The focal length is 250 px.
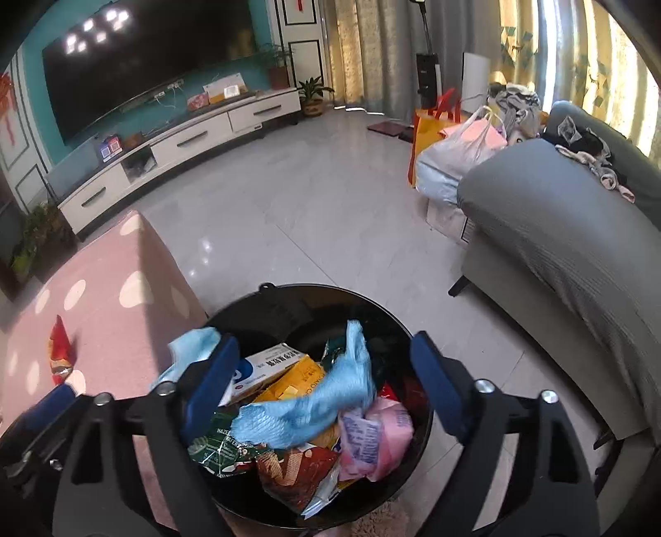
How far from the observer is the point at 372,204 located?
104.6 centimetres

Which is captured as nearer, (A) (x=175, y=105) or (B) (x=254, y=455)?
(B) (x=254, y=455)

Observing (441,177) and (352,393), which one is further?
(441,177)

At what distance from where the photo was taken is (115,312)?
0.811ft

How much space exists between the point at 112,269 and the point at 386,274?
0.72 m

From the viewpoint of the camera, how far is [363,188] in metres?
1.14

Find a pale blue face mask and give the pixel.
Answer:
[190, 347]

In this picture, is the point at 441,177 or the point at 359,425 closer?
the point at 359,425

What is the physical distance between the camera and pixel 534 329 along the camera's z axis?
1.499 ft

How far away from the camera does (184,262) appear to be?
3.024ft

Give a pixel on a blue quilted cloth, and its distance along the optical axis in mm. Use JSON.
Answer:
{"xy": [314, 405], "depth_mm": 164}

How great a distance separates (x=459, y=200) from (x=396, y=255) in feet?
1.25

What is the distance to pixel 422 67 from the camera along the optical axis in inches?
42.93

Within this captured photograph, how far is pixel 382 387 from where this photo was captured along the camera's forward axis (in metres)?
0.19

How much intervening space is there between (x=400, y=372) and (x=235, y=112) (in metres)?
1.95

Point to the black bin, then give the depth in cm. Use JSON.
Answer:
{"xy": [289, 297], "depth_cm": 24.1}

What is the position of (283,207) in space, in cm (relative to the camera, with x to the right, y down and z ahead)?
(-19.9, -26.3, 108.7)

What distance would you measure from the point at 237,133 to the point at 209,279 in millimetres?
1347

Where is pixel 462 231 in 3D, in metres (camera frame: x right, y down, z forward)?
(0.463, -0.127, 0.788)

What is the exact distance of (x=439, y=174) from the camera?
0.72 meters
